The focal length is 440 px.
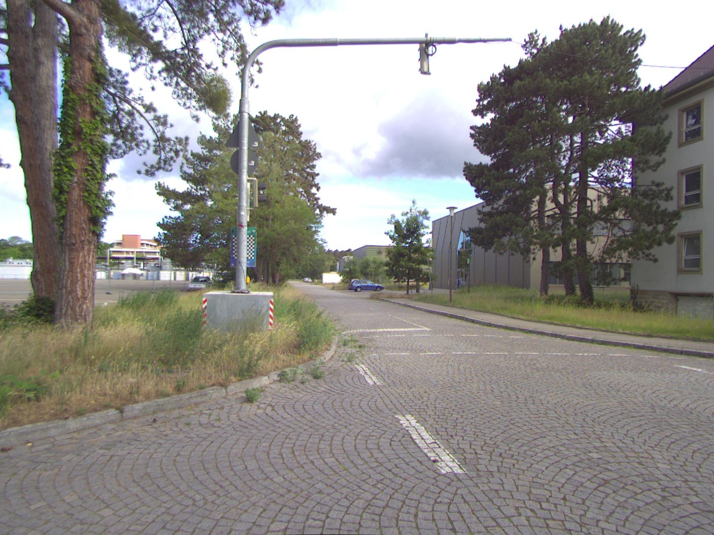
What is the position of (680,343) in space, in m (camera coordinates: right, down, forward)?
(8.29, 1.87, 11.74)

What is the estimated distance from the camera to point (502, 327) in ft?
49.8

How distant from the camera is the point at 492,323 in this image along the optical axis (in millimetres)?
16194

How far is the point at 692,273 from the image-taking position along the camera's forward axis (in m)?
25.2

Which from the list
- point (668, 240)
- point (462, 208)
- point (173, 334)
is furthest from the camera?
point (462, 208)

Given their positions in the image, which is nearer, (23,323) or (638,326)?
(23,323)

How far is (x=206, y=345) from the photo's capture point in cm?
734

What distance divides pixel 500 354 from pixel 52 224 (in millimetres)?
9691

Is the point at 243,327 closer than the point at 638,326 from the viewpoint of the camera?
Yes

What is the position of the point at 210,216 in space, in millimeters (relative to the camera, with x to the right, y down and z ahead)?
(-13569, -4540, 40102)

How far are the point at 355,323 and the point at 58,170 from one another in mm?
9249

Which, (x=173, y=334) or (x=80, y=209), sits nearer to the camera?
(x=173, y=334)

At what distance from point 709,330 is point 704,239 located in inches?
594

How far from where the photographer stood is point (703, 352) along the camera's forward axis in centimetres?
1108

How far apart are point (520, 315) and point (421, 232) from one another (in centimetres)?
2065

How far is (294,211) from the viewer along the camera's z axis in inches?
1523

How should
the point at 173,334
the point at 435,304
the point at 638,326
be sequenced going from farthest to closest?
the point at 435,304 → the point at 638,326 → the point at 173,334

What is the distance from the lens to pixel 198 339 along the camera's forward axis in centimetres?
688

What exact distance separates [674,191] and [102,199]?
29.5 meters

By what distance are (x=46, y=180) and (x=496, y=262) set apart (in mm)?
44211

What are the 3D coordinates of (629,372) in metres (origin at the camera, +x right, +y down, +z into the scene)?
(4.50, 1.68, 7.53)

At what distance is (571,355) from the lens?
8.94 metres

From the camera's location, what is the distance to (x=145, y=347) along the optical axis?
6.54 meters
